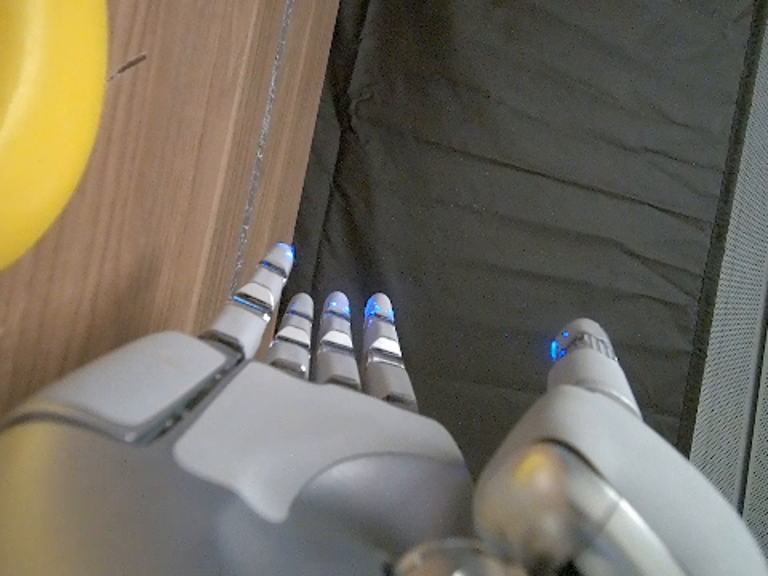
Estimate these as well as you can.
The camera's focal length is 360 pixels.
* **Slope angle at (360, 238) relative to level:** 90 deg
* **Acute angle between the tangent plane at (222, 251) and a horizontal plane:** 0 deg
